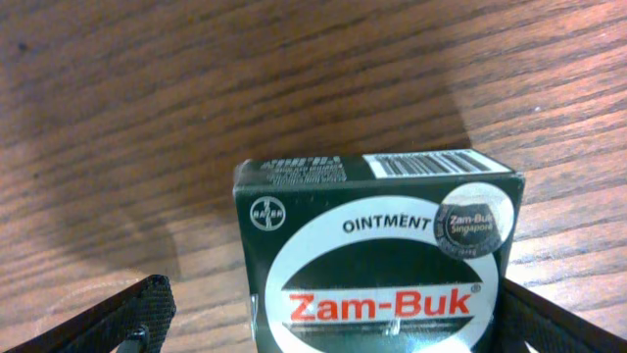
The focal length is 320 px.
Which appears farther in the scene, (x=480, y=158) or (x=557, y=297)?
(x=557, y=297)

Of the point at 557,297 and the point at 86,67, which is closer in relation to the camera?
the point at 86,67

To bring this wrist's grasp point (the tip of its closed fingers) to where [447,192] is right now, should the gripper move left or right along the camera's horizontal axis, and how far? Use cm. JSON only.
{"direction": "right", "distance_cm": 2.9}

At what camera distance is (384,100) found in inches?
3.35

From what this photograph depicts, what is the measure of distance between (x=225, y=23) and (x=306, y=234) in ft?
0.181

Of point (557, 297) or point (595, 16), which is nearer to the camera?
point (595, 16)

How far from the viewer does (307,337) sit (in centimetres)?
7.7

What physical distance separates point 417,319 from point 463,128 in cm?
5.2

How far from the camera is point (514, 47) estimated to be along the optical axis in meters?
0.081

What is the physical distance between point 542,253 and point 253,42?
109mm

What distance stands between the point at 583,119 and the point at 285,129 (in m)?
0.083

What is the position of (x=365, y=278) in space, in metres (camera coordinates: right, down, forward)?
(0.011, 0.023, 0.072)

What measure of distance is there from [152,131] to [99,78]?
0.72 inches

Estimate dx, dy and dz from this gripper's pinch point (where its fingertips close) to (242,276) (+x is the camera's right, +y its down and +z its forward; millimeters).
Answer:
(-23, -1, 9)

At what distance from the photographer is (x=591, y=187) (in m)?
0.095

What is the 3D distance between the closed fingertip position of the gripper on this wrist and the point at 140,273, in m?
0.057

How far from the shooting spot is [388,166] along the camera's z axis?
78 millimetres

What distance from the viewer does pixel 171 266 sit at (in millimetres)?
103

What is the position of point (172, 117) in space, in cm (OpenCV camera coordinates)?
(-3.9, -1.6, 8.6)

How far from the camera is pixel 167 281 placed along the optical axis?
94 mm

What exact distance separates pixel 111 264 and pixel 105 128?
0.148ft

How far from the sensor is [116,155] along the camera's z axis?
3.54 inches

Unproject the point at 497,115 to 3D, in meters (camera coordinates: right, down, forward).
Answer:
(0.050, -0.017, 0.087)

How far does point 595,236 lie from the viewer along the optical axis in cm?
10.1
